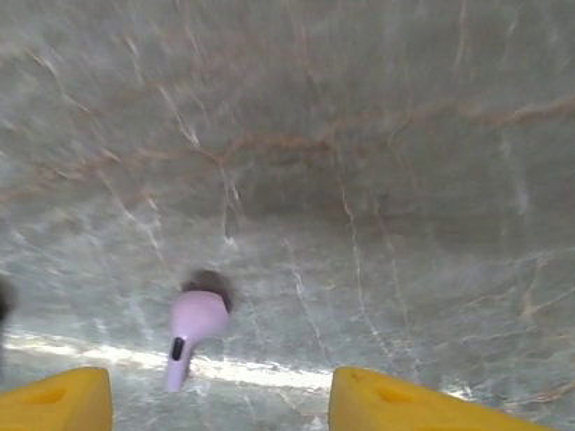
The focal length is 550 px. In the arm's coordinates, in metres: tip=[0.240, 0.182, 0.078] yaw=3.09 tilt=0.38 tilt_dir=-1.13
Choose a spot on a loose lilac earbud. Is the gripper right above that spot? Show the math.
Loose lilac earbud: at (193, 323)
Spot straight below the gripper: (262, 282)
Offset right in the picture ≈ -0.018 m
Offset up in the picture ≈ -0.010 m
Picture right, in the arm's axes = (cos(yaw), sin(yaw)) = (cos(3.09), sin(3.09)) = (-0.999, 0.052)
Picture up, in the arm's axes = (-sin(yaw), cos(yaw)) = (-0.052, -0.999)
Move = offset right × picture right + offset up × picture up = -0.018 × (-0.999, 0.052) + (-0.010) × (-0.052, -0.999) = (0.019, 0.009) m
New position = tip + move = (0.240, 0.182) + (0.019, 0.009) = (0.259, 0.191) m
Length of the move = √(0.019² + 0.009²) = 0.021 m
Lined up (within 0.02 m)? 0.021 ≥ 0.02, so no
